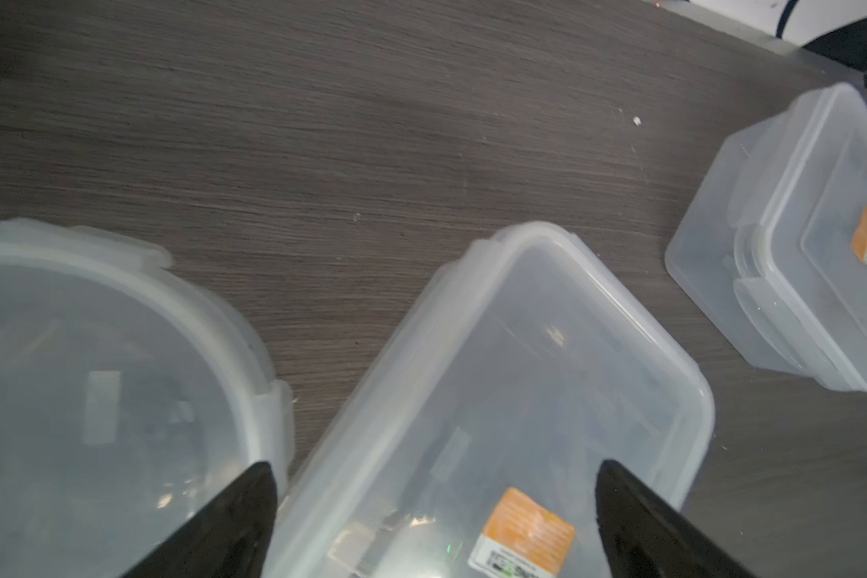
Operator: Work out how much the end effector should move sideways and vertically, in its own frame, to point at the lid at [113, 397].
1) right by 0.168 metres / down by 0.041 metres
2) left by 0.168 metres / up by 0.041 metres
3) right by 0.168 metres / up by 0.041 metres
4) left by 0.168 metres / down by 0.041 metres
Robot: 4) left by 0.168 metres / down by 0.041 metres
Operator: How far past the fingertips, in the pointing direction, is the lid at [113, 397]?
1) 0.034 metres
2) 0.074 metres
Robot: 2) 0.074 metres
